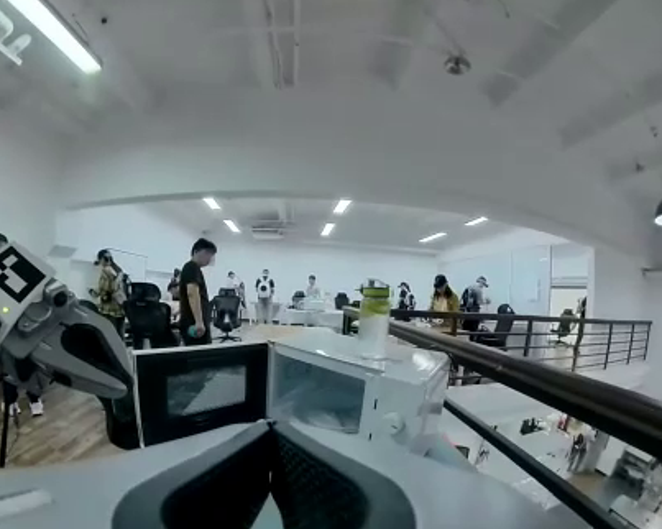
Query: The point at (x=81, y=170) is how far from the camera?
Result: approx. 7.0 ft
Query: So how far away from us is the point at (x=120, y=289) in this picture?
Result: approx. 8.5 ft
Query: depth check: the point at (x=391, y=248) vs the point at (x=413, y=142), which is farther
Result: the point at (x=391, y=248)
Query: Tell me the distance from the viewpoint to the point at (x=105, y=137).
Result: approx. 7.3 ft
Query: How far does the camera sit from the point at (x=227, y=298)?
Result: approx. 14.4 ft
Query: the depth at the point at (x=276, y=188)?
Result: approx. 8.4 ft
